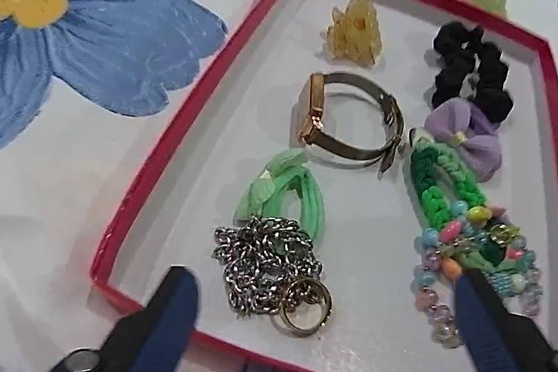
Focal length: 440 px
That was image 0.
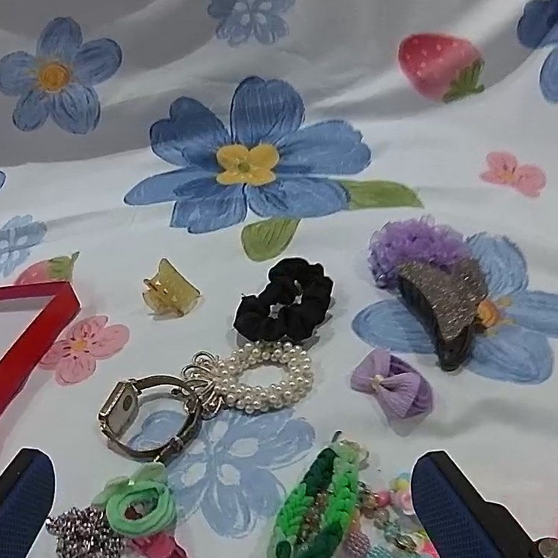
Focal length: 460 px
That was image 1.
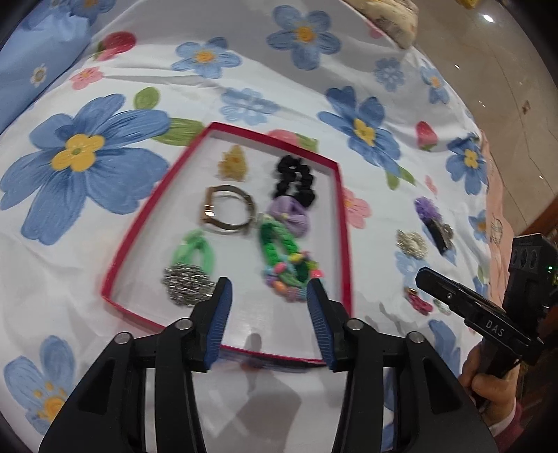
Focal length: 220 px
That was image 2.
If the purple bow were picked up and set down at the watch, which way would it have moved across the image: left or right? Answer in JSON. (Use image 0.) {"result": "left"}
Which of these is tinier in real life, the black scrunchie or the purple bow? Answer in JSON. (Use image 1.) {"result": "purple bow"}
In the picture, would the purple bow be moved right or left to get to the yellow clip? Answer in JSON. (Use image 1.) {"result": "left"}
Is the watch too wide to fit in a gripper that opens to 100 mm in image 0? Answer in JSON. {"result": false}
